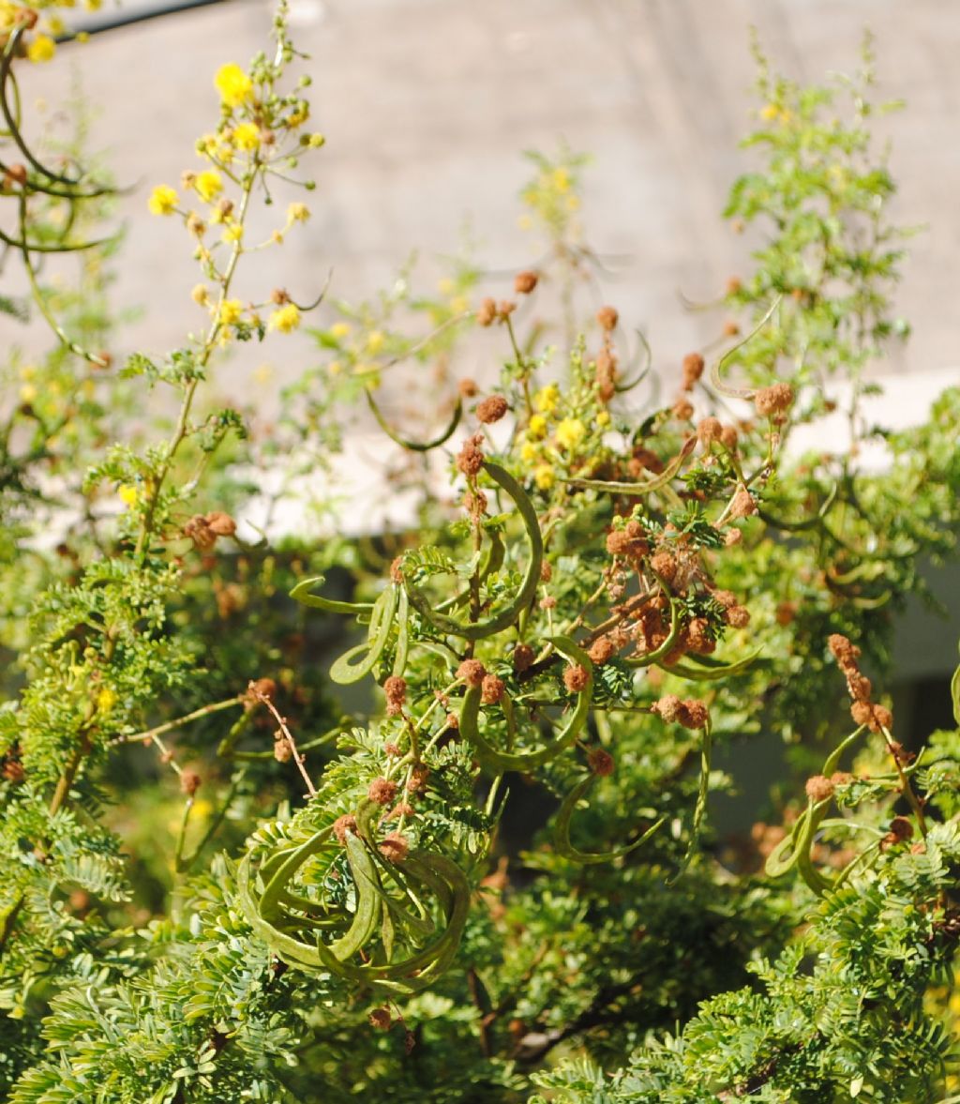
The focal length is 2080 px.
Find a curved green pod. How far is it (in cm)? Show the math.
Location: (528, 578)
Opposite edges: (461, 635), (528, 498)
Apparent span = √((528 - 461)² + (635 - 498)²) = 153 px
Real span ≈ 5.0 cm
Depth = focal length × real span / apparent span = 2080 × 5.0 / 153 = 68.0 cm
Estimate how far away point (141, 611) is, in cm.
80.8
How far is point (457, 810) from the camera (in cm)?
71.0
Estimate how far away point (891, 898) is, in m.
0.706
